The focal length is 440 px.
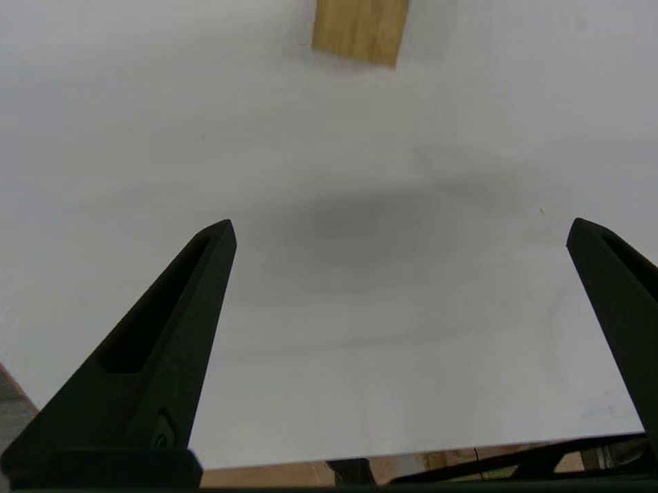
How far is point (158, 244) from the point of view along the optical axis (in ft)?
0.760

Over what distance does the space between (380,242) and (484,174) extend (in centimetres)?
5.9

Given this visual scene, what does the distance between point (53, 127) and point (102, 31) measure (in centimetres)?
5.0

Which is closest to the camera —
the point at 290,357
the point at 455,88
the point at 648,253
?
the point at 455,88

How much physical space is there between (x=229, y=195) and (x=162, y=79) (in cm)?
5.5

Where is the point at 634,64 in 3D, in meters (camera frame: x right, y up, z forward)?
(0.123, 0.073, 0.165)

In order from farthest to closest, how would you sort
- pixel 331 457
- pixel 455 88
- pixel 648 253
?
pixel 331 457 > pixel 648 253 > pixel 455 88

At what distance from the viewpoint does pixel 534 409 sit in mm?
266

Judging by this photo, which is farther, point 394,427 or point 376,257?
point 394,427

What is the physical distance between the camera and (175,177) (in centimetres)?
21.2

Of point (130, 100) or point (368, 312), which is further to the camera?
point (368, 312)

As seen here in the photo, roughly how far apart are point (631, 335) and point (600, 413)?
22.1 centimetres

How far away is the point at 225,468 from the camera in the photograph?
1.085 ft

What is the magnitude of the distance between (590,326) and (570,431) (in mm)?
88

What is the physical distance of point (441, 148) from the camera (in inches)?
7.54

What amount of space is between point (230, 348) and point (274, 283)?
55mm

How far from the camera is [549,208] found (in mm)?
199

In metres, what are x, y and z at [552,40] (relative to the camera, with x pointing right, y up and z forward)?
(0.088, 0.081, 0.165)

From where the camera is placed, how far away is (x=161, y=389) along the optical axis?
0.080 meters

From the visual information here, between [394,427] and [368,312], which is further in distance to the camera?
[394,427]

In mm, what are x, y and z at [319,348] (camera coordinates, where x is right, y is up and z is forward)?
(-5, -59, 257)

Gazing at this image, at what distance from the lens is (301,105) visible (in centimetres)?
18.9

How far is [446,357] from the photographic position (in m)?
0.251
